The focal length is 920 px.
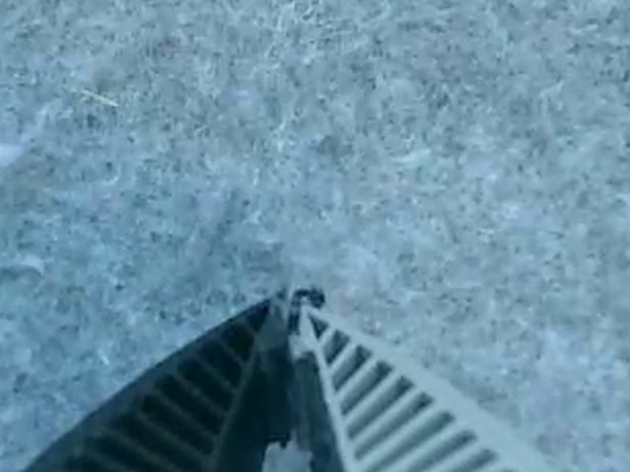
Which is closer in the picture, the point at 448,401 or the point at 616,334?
the point at 448,401

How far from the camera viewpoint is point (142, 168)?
134 mm

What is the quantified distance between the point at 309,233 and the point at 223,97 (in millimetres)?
24

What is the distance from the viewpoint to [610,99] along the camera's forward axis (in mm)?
128

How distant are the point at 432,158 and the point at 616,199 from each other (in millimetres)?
26

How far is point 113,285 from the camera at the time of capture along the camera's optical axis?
134mm

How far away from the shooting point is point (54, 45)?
13.6cm

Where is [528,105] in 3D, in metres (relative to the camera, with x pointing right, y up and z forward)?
(0.030, 0.018, 0.129)

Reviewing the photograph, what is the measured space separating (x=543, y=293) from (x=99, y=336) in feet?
0.207

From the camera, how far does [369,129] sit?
13.1 cm

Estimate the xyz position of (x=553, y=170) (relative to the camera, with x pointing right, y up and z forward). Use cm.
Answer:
(3.3, 0.9, 12.8)

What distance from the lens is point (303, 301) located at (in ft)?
0.418

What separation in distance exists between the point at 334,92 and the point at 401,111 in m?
0.010

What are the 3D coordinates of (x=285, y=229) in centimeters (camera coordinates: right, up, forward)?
(-0.4, 0.1, 13.1)

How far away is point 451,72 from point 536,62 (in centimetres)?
1.2

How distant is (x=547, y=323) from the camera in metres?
0.127

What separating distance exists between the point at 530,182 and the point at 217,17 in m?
0.051

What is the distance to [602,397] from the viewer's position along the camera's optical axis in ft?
0.415

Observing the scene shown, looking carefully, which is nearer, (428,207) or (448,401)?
(448,401)

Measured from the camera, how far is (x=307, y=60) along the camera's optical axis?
0.132 meters
